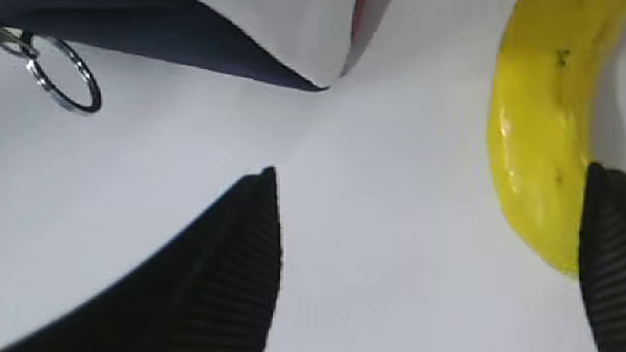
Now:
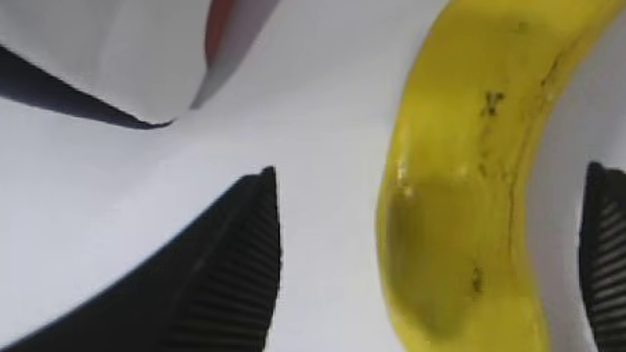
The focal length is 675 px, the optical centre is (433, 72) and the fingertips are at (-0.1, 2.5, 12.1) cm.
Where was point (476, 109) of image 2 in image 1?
[551, 62]
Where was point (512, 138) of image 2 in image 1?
[578, 81]
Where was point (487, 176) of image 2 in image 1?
[562, 106]
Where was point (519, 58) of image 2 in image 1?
[579, 24]
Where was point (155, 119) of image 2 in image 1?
[322, 84]
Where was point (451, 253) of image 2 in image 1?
[540, 160]
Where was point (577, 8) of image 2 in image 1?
out of view
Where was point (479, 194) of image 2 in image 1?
[557, 120]
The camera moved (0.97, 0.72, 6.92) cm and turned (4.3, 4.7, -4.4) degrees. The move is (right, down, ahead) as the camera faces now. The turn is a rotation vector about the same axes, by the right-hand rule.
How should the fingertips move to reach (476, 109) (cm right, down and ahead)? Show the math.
Same point in image 1: (551, 62)
Lens distortion: small
With the camera's turn undone = (551, 62) rotated by (-4.3, -4.7, 4.4) degrees = (493, 119)
Disparity in x = 493 − 476 = 17 px
Pixels from centre = 493 − 433 = 60 px
Depth = (focal length × move right − pixels from centre × move ahead) ÷ disparity = (675 × 0.97 − 60 × 6.92) ÷ 17 = (654.75 − 415.2) ÷ 17 = 239.55 ÷ 17 = 14.1 cm
Right of the camera = (x − centre x) × depth ÷ focal length = (476 − 433) × 14.1 ÷ 675 = 0.9 cm
Down from the camera = (y − centre y) × depth ÷ focal length = (109 − 72) × 14.1 ÷ 675 = 0.8 cm
Offset = (right, down, depth) − fingertips = (0.9, 0.8, 14.1) − (-0.1, 2.5, 12.1) = (1.0, -1.7, 2.0) cm
Would closing now pinch that exact spot? no
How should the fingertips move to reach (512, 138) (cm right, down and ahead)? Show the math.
Same point in image 1: (578, 81)
Lens distortion: small
With the camera's turn undone = (578, 81) rotated by (-4.3, -4.7, 4.4) degrees = (518, 140)
Disparity in x = 518 − 512 = 6 px, too small to triangulate
Depth ≈ 14.3 cm
Right of the camera = (x − centre x) × depth ÷ focal length = (512 − 433) × 14.3 ÷ 675 = 1.7 cm
Down from the camera = (y − centre y) × depth ÷ focal length = (138 − 72) × 14.3 ÷ 675 = 1.4 cm
Offset = (right, down, depth) − fingertips = (1.7, 1.4, 14.3) − (-0.1, 2.5, 12.1) = (1.8, -1.1, 2.2) cm
Would closing now pinch that exact spot? no
